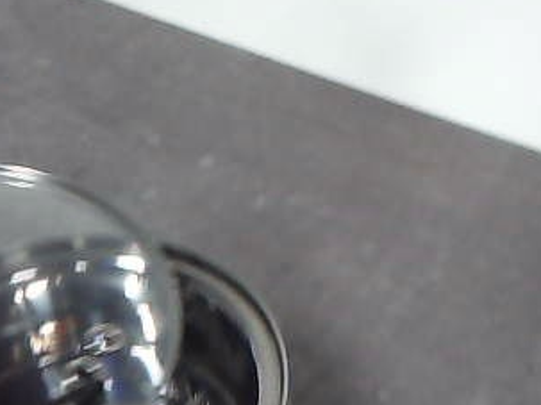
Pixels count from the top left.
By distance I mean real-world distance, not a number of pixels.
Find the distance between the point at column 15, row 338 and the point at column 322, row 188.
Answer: 34.4 cm
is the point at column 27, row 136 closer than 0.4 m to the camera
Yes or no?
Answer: no
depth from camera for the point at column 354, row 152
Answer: 83.1 cm
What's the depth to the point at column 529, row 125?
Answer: 82.6 cm
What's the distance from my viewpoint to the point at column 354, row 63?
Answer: 90.1 cm
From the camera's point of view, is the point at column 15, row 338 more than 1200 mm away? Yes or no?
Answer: no
